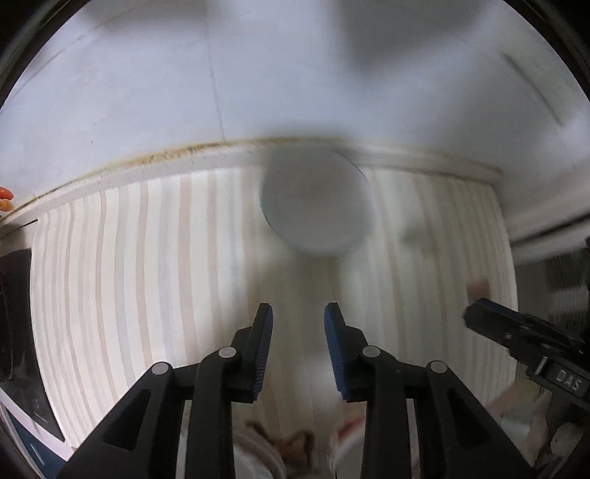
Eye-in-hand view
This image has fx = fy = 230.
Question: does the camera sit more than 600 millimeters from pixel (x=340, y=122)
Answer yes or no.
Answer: no

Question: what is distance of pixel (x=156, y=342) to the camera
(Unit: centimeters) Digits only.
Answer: 22.3

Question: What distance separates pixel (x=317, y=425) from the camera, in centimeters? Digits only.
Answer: 22.1

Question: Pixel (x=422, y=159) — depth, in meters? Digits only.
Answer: 0.298

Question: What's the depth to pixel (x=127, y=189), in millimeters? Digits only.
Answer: 259

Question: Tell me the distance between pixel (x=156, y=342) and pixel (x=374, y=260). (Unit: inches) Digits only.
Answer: 11.8

